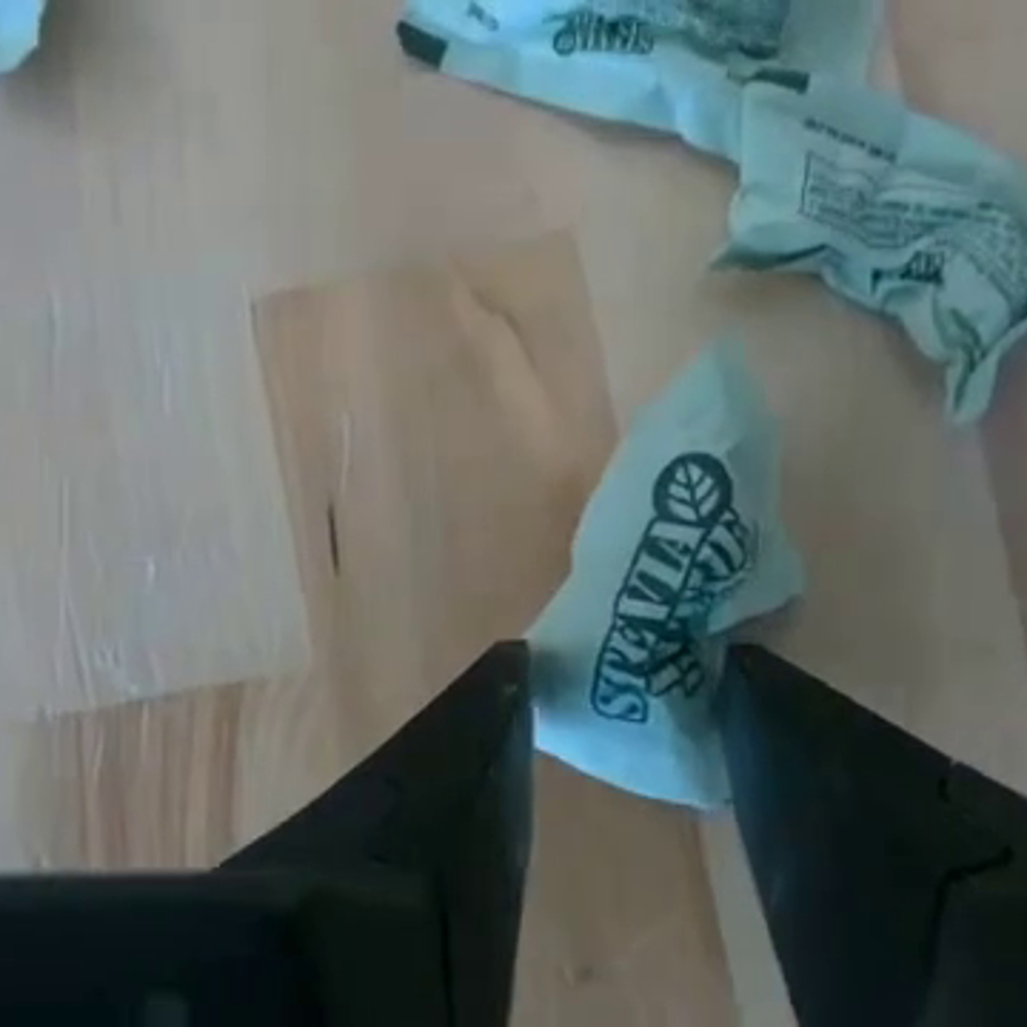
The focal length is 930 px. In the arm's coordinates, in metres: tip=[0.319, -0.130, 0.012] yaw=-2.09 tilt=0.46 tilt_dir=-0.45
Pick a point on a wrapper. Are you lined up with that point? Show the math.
Wrapper: at (671, 606)
Spot straight below the gripper: (632, 683)
Error right in the image ~ 0.004 m
Error up in the image ~ 0.009 m
Image right, in the arm's axes = (cos(yaw), sin(yaw)) = (cos(-2.09), sin(-2.09)) = (-0.496, -0.868)
Image up, in the arm's axes = (-sin(yaw), cos(yaw)) = (0.868, -0.496)
Move = error right * image right + error up * image up = 0.004 * (-0.496, -0.868) + 0.009 * (0.868, -0.496) = (0.006, -0.008) m
Target = tip + move = (0.319, -0.130) + (0.006, -0.008) = (0.325, -0.138) m
Distance to move = sqrt(0.006**2 + (-0.008)**2) = 0.010 m
Lined up (within 0.02 m)? 0.010 < 0.02, so yes
